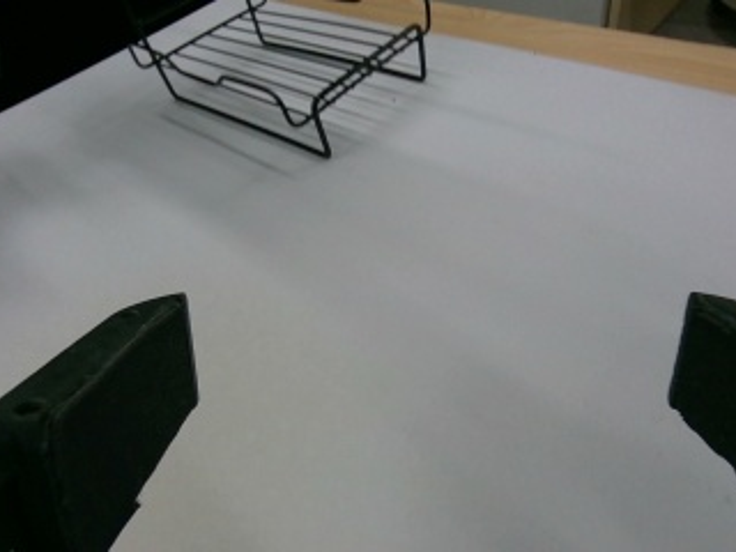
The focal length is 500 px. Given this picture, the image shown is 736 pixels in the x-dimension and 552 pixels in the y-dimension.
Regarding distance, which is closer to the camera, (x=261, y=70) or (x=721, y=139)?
(x=721, y=139)

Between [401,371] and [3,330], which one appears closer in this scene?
[401,371]

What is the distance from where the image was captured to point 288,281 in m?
0.267

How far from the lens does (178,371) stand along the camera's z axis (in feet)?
0.285

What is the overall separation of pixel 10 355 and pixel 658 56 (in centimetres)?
45.4

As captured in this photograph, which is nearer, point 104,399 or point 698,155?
point 104,399

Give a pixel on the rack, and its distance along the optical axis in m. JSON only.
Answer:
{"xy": [295, 70], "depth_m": 0.431}

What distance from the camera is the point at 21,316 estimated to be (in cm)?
29.2

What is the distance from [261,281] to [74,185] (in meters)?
0.205

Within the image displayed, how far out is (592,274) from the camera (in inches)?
9.09

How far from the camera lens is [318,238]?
0.285 meters

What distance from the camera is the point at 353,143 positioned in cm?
34.1

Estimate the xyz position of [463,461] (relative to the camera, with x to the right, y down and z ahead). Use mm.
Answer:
(36, 70, 187)

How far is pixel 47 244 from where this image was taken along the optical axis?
1.093 feet

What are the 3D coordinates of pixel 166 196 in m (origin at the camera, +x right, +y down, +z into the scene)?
(-0.136, -0.054, 0.343)

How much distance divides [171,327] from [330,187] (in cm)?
23.8

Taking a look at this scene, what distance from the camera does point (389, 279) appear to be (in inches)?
9.99

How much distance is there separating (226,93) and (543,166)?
279 mm
